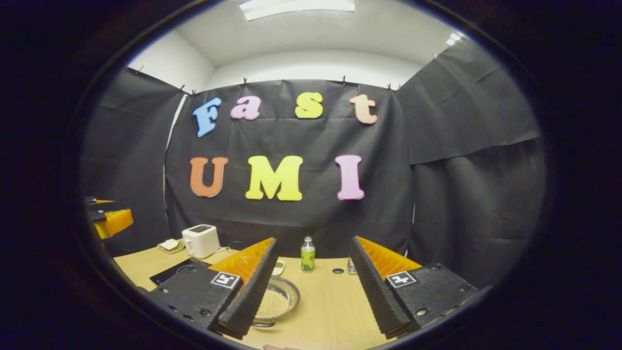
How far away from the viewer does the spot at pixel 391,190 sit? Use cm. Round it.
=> Maybe 92cm.
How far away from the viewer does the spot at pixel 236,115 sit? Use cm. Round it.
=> Maybe 102cm.
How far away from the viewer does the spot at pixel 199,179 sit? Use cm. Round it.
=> Maybe 91cm.
